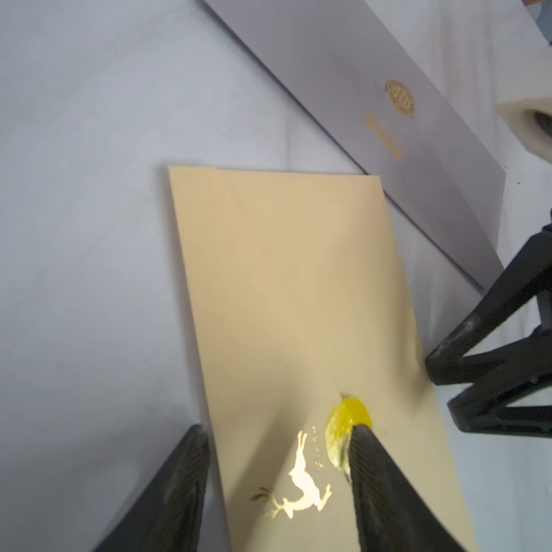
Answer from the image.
**If a robot mixed up left and right and fetched what it thought was the left one of the envelope located at (x=296, y=286) and the grey card located at (x=393, y=142) in this image, which would it bring, the grey card located at (x=393, y=142) or the envelope located at (x=296, y=286)?**
The grey card.

**If this photo were mirrored horizontally, would the envelope located at (x=296, y=286) appear to the left or right of the grey card located at (x=393, y=142)?**
Right.

